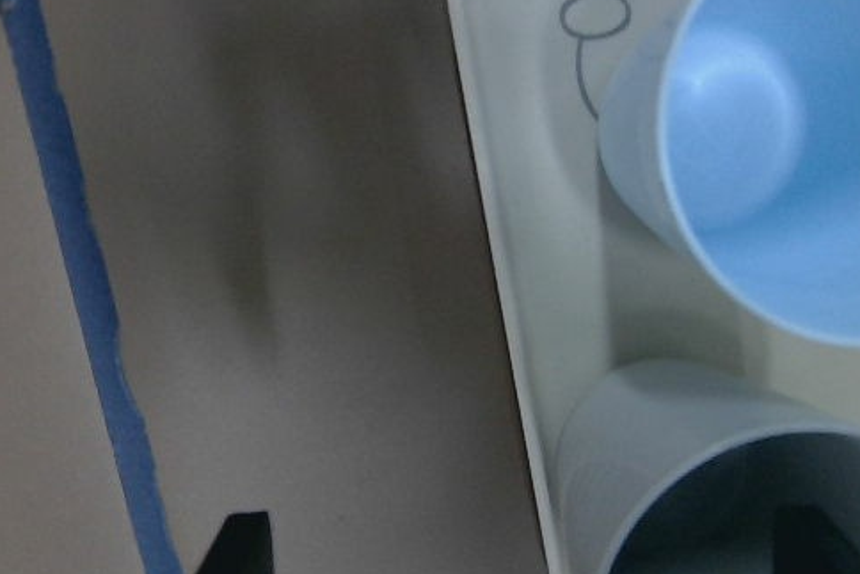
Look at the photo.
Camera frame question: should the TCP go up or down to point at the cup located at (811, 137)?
up
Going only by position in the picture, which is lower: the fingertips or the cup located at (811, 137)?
the fingertips
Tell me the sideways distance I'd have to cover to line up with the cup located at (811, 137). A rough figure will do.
3 inches to the right
